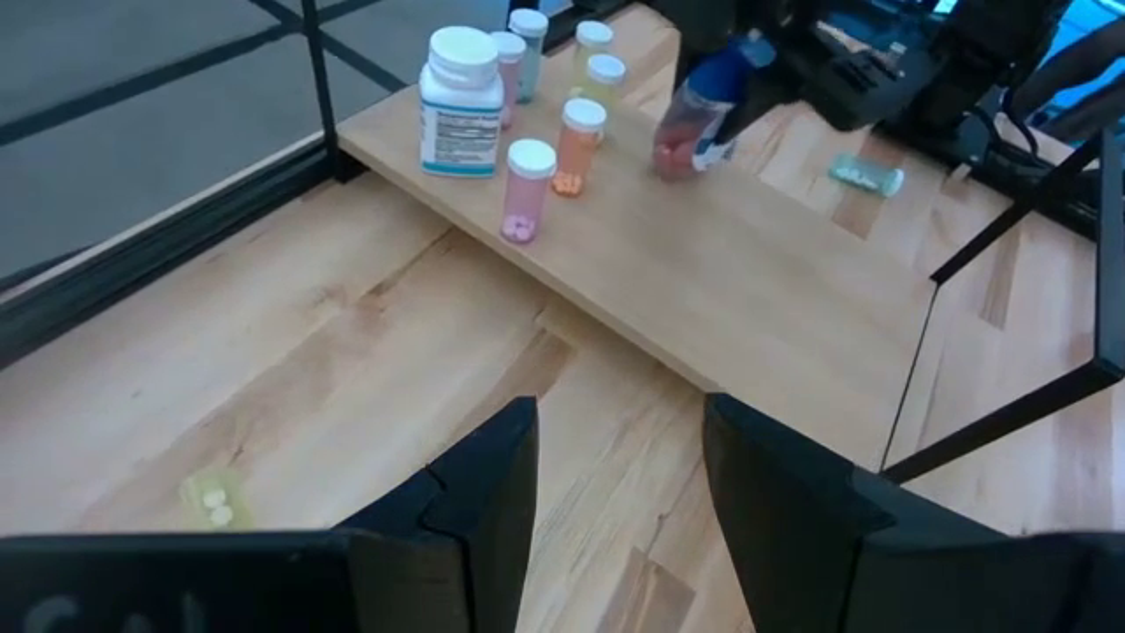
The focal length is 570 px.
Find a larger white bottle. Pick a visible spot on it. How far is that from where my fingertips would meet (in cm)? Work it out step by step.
Where the fingertips would meet: pixel (620, 421), depth ~ 11.0 cm
Larger white bottle: pixel (459, 102), depth ~ 33.1 cm
Ahead = object depth - fingertip depth = 33.1 - 11.0 = 22.1 cm
Right of the fingertips ~ -7.3 cm
Down from the fingertips ~ -14.7 cm
Straight-line distance = sqrt(ahead**2 + right**2 + down**2) = sqrt(22.1**2 + (-7.3)**2 + (-14.7)**2) = 27.5 cm
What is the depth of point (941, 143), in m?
0.60
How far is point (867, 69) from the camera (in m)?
0.30
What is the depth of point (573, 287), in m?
0.34
